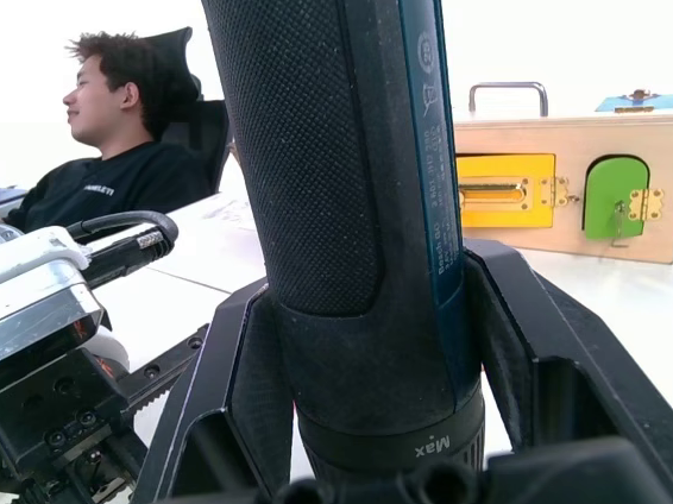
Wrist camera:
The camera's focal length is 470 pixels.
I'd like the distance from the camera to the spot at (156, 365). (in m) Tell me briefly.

0.168 metres.

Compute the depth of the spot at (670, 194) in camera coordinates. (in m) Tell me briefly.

I'd say 0.387 metres.

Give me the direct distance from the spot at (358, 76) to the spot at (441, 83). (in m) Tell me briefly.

Best guess: 0.015 metres.

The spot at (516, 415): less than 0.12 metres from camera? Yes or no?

Yes

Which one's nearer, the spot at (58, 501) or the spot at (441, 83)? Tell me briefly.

The spot at (441, 83) sits closer.

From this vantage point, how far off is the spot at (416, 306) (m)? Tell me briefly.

Looks like 0.072 metres.

